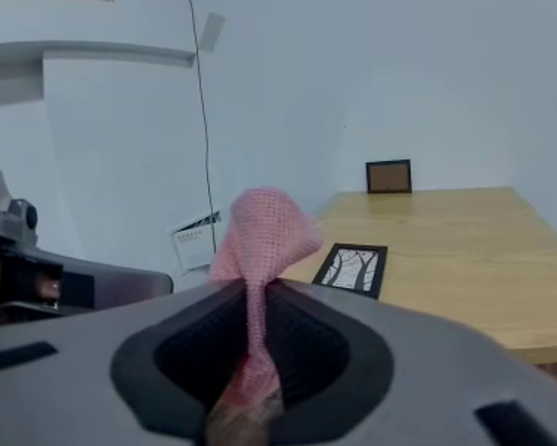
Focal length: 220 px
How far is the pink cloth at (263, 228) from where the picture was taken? About 11.0 cm
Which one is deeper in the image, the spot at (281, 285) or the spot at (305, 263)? The spot at (305, 263)
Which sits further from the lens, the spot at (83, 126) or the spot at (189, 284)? The spot at (189, 284)
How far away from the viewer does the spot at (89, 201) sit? About 61.3 cm
